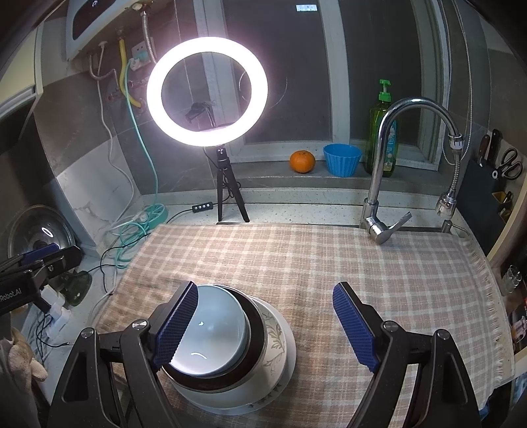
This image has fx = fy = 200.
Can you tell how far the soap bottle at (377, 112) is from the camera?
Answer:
roughly 40.8 centimetres
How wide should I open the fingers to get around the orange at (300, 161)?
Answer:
roughly 7.4 centimetres
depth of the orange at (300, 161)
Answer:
roughly 54.2 centimetres
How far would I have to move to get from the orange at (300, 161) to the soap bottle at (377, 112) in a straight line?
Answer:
roughly 26.4 centimetres
